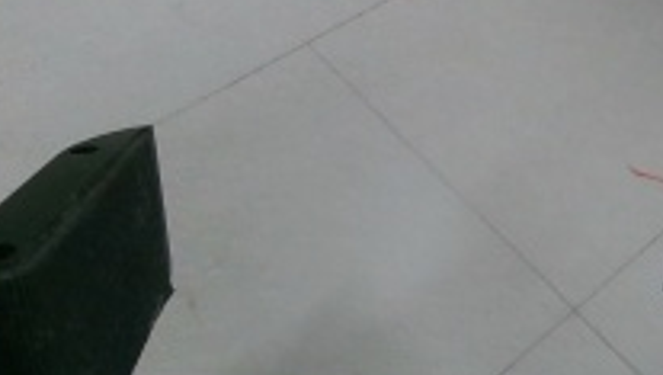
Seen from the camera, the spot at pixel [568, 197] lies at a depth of 15 centimeters.
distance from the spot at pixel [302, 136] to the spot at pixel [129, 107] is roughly 4 centimeters
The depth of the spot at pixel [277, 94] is 17 centimeters.
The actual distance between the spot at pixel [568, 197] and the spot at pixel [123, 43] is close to 11 centimeters.
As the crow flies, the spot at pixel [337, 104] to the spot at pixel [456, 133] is 3 centimeters.
